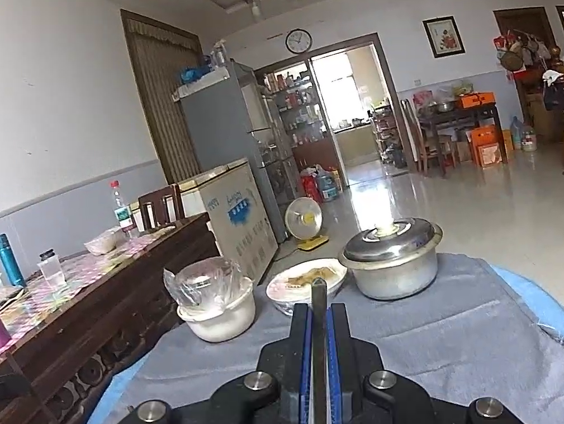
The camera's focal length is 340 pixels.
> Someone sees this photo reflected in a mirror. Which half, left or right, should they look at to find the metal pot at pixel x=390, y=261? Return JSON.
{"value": "left"}
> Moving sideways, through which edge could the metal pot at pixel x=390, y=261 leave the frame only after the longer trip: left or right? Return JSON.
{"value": "left"}
